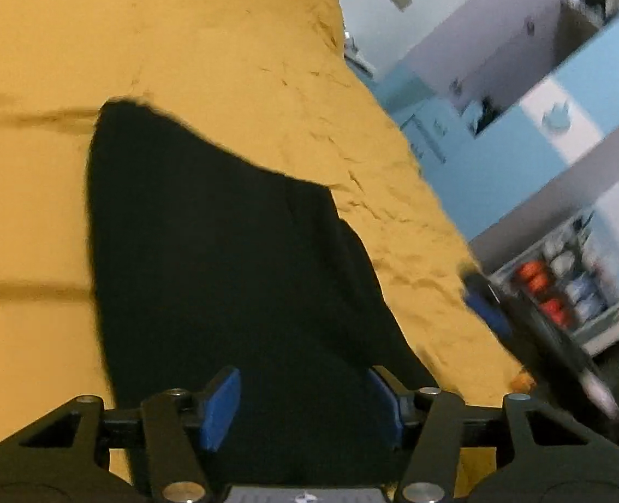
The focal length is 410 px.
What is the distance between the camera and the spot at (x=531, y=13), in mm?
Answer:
Roughly 1645 mm.
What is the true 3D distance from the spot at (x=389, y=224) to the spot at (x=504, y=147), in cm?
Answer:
Straight line: 137.4 cm.
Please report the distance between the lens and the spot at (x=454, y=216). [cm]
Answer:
Roughly 184.7 cm.
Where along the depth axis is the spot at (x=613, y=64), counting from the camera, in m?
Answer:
The depth is 1.305 m.
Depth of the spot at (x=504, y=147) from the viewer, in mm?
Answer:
It's about 1691 mm away.
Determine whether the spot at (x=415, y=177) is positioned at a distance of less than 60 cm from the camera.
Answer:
Nope.
